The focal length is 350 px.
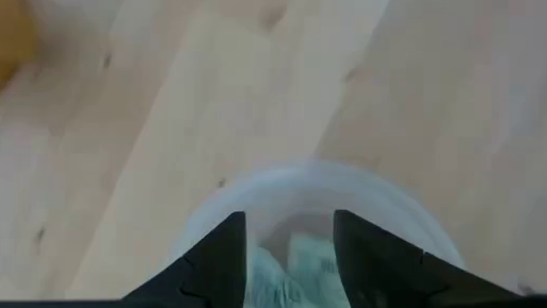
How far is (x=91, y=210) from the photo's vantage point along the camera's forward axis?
188mm

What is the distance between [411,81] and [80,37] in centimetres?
18.4

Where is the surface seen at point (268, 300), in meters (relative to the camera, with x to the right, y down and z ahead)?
(-0.003, 0.068, 0.159)

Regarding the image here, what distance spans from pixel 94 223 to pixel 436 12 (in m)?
0.206

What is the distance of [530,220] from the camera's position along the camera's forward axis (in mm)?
151

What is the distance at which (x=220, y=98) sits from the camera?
0.591 feet

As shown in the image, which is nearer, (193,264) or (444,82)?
(193,264)

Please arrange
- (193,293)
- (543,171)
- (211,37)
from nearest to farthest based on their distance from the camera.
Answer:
(193,293) < (543,171) < (211,37)

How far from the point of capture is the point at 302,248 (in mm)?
164

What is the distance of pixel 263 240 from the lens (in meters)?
0.170

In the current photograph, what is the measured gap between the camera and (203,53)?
18.4 cm

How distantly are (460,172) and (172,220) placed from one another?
0.141 m

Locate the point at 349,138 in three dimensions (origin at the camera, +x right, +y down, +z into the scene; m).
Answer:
(0.036, -0.008, 0.167)

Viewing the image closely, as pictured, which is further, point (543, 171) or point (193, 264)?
point (543, 171)

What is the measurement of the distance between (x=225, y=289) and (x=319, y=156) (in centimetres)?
10.8

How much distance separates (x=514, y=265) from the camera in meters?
0.151

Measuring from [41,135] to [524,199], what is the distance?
0.828 ft

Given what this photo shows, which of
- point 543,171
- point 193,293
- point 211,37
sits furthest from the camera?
point 211,37

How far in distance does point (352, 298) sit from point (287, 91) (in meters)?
0.109

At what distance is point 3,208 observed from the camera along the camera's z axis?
0.199 m

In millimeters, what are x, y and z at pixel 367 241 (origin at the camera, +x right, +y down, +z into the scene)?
(22, 21, 82)

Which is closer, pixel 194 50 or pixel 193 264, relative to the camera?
pixel 193 264

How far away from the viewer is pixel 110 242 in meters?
0.185
